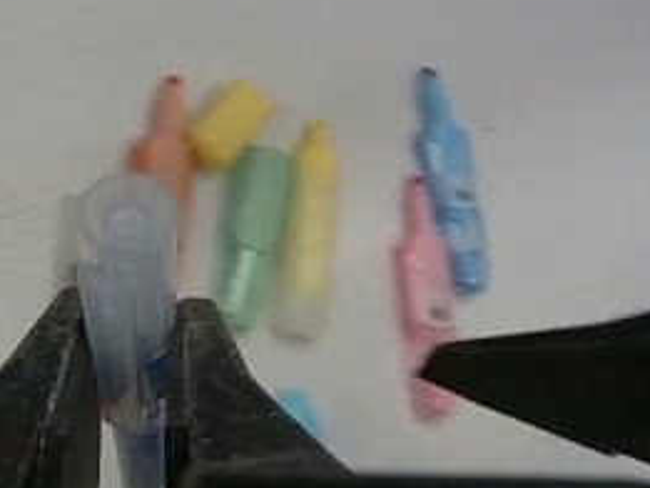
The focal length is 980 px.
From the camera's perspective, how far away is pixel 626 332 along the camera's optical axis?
0.812 feet

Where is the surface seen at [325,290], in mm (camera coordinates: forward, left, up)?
(447, 1, -21)

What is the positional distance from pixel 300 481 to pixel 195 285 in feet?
1.273

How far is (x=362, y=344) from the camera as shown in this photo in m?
0.463

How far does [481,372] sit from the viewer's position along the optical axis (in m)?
0.258

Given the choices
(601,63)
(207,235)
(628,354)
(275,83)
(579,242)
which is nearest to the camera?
(628,354)

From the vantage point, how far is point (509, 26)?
0.558 meters

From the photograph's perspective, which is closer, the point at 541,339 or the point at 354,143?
the point at 541,339

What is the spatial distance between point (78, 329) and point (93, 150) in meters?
0.296

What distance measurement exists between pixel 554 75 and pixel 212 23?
0.706ft

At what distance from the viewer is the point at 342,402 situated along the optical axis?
0.451 meters

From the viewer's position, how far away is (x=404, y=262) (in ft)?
1.578

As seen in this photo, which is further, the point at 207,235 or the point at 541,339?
the point at 207,235

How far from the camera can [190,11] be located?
44.6 centimetres

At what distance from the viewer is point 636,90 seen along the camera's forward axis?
60.5cm

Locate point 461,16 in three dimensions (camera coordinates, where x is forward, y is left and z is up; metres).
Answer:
(0.540, -0.073, 0.123)

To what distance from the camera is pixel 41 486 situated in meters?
0.077

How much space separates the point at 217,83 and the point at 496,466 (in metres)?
0.228

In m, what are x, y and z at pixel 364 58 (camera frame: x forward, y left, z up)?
(0.497, -0.019, 0.093)

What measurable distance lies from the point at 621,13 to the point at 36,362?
0.566 meters

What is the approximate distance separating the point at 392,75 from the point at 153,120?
139 mm

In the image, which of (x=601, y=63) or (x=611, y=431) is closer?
(x=611, y=431)

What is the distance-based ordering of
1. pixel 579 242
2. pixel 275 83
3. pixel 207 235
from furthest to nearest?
pixel 579 242 → pixel 275 83 → pixel 207 235
